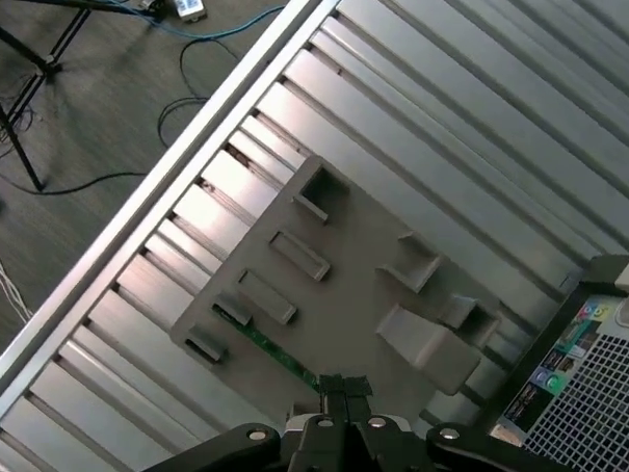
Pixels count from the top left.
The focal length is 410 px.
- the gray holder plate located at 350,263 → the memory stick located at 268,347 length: 0.100 m.
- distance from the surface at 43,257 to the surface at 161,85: 0.601 m.
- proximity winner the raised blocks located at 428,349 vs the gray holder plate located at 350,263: The raised blocks.
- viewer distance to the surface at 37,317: 0.360 m.
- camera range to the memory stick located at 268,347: 0.338 m.
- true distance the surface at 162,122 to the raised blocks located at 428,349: 1.161 m.
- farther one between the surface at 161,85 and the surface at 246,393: The surface at 161,85.
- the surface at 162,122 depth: 1.195 m.
